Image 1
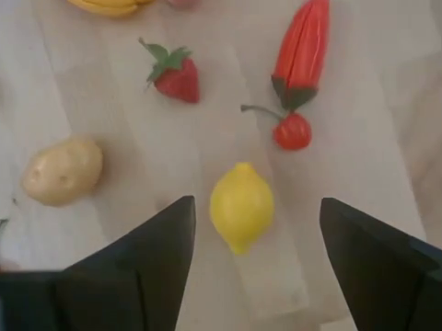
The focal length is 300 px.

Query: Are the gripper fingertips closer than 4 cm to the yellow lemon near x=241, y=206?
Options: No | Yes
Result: No
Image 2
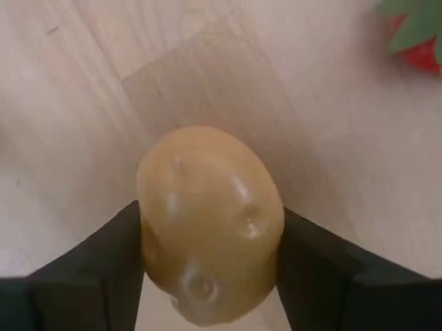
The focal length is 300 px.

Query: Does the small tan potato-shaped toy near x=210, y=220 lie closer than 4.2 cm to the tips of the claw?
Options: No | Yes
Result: Yes
